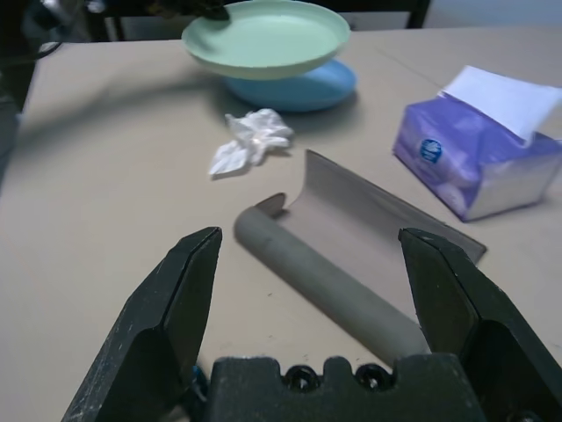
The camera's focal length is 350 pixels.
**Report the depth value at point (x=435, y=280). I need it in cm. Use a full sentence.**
Point (x=435, y=280) is at a depth of 10 cm.

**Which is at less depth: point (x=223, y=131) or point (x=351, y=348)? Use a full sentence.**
The nearer to the camera, of point (x=223, y=131) and point (x=351, y=348), is point (x=351, y=348).

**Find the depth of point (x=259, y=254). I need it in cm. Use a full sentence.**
Point (x=259, y=254) is at a depth of 26 cm.

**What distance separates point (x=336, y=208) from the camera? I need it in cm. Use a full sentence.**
Relative to the camera, point (x=336, y=208) sits at a depth of 29 cm.

